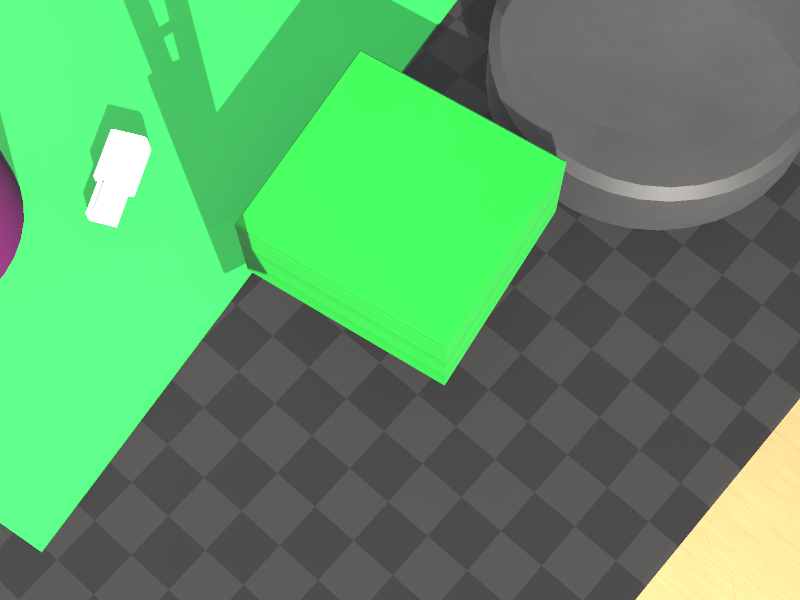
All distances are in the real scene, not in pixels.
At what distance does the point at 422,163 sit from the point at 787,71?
13.8cm

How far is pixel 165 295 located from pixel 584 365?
16.3cm

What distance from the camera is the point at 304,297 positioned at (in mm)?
550

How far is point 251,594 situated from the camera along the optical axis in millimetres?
521

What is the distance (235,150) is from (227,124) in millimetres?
12

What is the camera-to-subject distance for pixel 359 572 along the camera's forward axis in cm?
52.3

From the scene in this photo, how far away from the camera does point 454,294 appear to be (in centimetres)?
50.9

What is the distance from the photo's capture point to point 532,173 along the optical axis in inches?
20.68

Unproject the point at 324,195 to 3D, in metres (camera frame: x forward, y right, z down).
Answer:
(0.523, -0.027, -0.038)

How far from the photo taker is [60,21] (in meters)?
0.603

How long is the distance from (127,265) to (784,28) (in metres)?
0.265

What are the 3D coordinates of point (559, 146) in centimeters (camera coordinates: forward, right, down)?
(54.3, 6.0, -5.8)

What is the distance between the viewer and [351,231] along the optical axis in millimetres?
518

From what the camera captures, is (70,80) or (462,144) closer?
(462,144)

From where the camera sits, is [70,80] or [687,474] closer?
[687,474]

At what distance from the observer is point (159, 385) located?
0.547m
